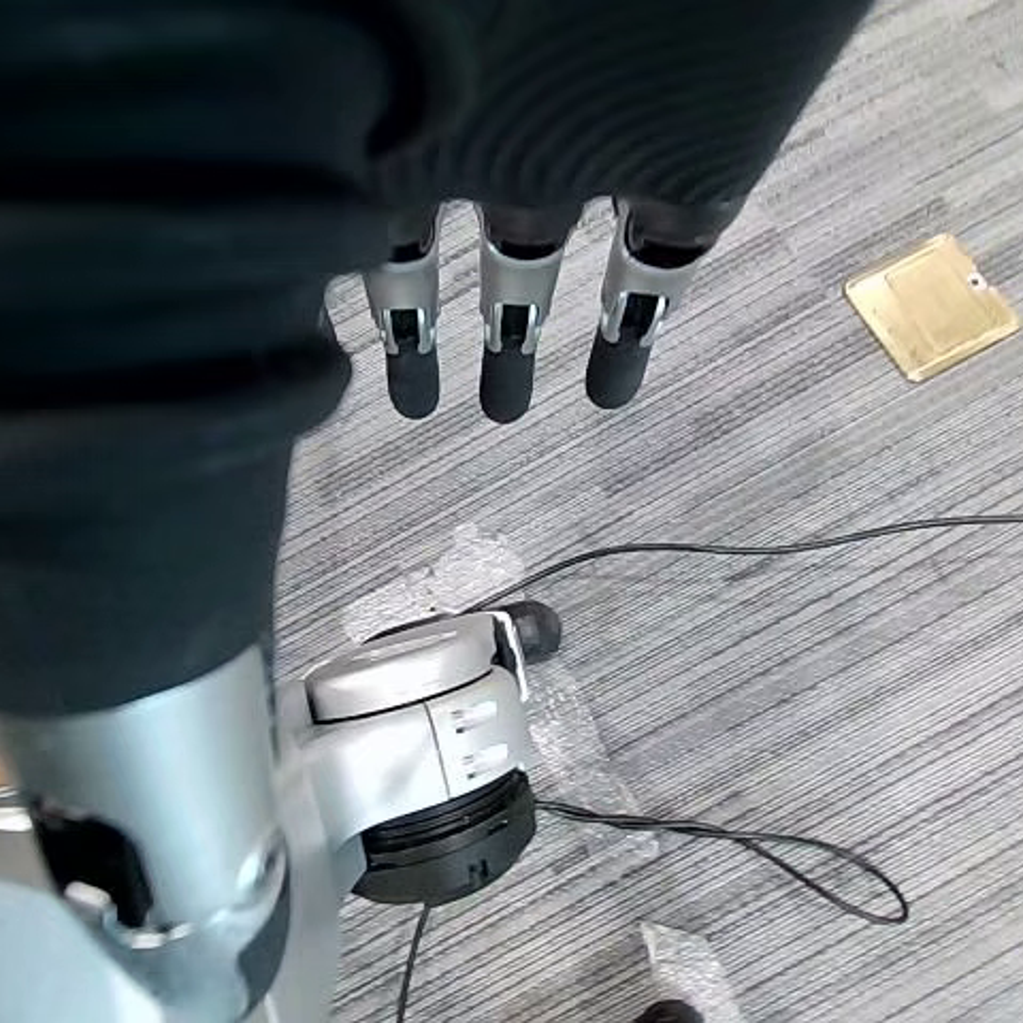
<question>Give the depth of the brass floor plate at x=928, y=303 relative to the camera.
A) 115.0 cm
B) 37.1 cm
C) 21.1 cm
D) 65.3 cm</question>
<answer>D)</answer>
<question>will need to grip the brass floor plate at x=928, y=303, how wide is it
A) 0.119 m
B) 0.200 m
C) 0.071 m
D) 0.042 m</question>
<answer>A)</answer>
